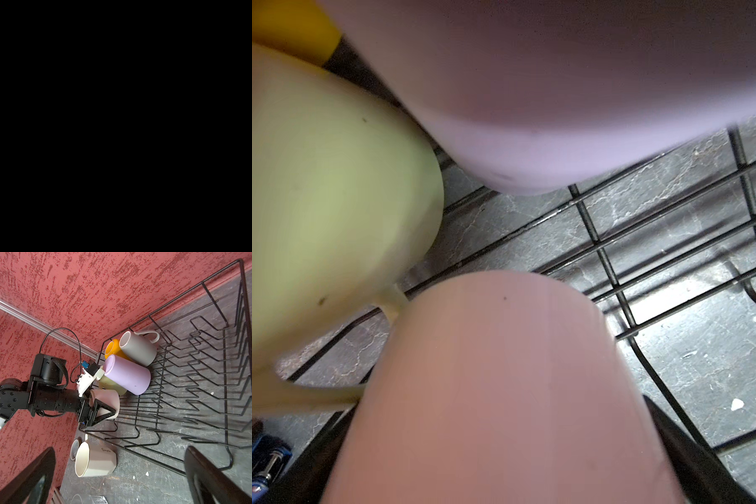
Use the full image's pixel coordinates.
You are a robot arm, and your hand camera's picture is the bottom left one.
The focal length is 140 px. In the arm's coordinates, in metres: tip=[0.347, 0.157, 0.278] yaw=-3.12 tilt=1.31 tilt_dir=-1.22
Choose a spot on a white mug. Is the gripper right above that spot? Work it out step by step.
White mug: pixel (108, 398)
Spot straight below the gripper: (245, 478)
Gap right in the picture: about -0.212 m
Gap up in the picture: about 0.190 m
Picture right, in the arm's axes = (cos(yaw), sin(yaw)) = (cos(-3.12), sin(-3.12)) = (-1.000, -0.022)
Picture up, in the arm's axes = (-sin(yaw), cos(yaw)) = (0.022, -1.000)
Move = gap right * picture right + gap up * picture up = -0.212 * (-1.000, -0.022) + 0.190 * (0.022, -1.000) = (0.216, -0.185) m
Target = tip + move = (0.347, 0.157) + (0.216, -0.185) = (0.563, -0.028) m
Length of the move = sqrt(0.216^2 + (-0.185)^2) = 0.284 m
Lined up (within 0.02 m)? 0.284 >= 0.02, so no
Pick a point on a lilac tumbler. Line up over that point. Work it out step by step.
Lilac tumbler: pixel (126, 375)
Spot straight below the gripper: (245, 478)
Gap right in the picture: about -0.134 m
Gap up in the picture: about 0.220 m
Picture right, in the arm's axes = (cos(yaw), sin(yaw)) = (cos(-3.12), sin(-3.12)) = (-1.000, -0.022)
Picture up, in the arm's axes = (-sin(yaw), cos(yaw)) = (0.022, -1.000)
Move = gap right * picture right + gap up * picture up = -0.134 * (-1.000, -0.022) + 0.220 * (0.022, -1.000) = (0.139, -0.217) m
Target = tip + move = (0.347, 0.157) + (0.139, -0.217) = (0.486, -0.060) m
Length of the move = sqrt(0.139^2 + (-0.217)^2) = 0.258 m
Lined up to begin with (within 0.02 m)? 0.258 >= 0.02, so no
